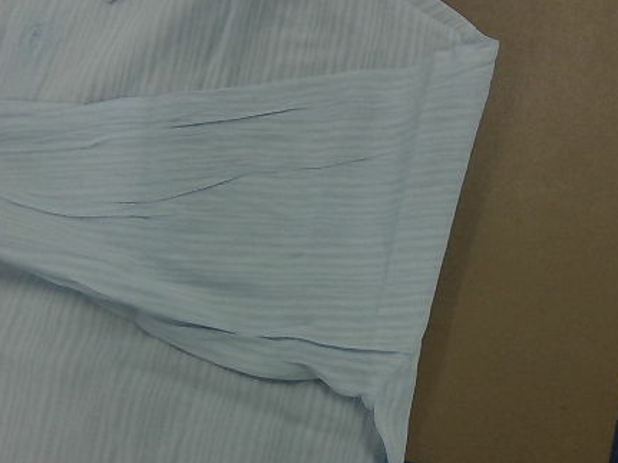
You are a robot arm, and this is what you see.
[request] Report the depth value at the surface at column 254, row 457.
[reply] 34.3 centimeters
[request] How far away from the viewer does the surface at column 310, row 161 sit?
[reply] 36.8 centimeters
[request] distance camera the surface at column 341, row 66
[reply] 37.7 centimeters
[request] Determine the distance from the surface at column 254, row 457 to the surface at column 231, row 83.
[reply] 20.5 centimeters
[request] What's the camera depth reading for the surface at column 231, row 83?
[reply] 38.1 centimeters
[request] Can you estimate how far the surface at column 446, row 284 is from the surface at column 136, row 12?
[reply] 23.5 centimeters
